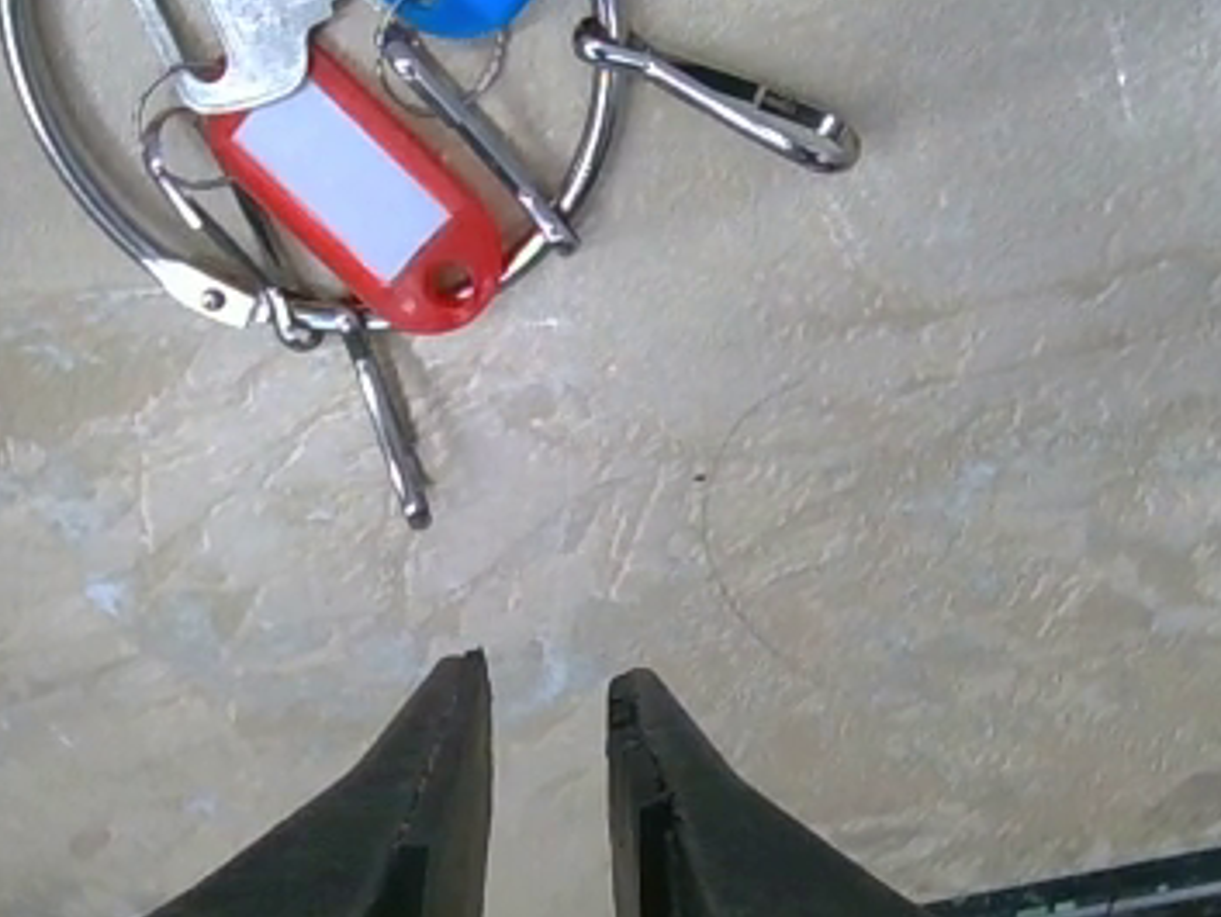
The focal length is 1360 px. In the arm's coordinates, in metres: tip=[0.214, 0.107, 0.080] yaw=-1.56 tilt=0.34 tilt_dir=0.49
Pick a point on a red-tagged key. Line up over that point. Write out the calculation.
Red-tagged key: at (326, 160)
Spot straight below the gripper: (620, 403)
Gap right in the image ≈ -0.041 m
Gap up in the image ≈ 0.038 m
Image right, in the arm's axes = (cos(yaw), sin(yaw)) = (cos(-1.56), sin(-1.56)) = (0.011, -1.000)
Image up, in the arm's axes = (-sin(yaw), cos(yaw)) = (1.000, 0.011)
Move = gap right × image right + gap up × image up = -0.041 × (0.011, -1.000) + 0.038 × (1.000, 0.011) = (0.038, 0.041) m
Goal = tip + move = (0.214, 0.107) + (0.038, 0.041) = (0.252, 0.148) m
Distance to move = √(0.038² + 0.041²) = 0.056 m
Already lined up (within 0.02 m)? 0.056 ≥ 0.02, so no
